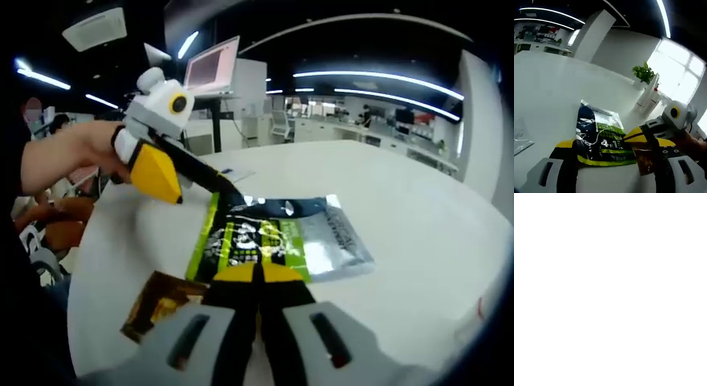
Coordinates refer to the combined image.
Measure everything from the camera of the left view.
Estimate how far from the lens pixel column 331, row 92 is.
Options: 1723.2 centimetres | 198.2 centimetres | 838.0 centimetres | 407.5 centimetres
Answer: 407.5 centimetres
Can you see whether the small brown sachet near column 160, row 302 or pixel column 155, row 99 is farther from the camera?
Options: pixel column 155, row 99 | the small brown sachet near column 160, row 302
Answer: pixel column 155, row 99
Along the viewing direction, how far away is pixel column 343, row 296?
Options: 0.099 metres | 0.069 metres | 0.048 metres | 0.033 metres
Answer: 0.099 metres
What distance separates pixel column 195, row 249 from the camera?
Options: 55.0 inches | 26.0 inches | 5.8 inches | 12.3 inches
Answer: 5.8 inches
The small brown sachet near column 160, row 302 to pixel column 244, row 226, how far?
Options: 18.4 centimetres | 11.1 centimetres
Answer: 11.1 centimetres
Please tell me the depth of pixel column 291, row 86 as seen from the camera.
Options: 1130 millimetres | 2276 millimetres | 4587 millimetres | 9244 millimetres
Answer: 4587 millimetres
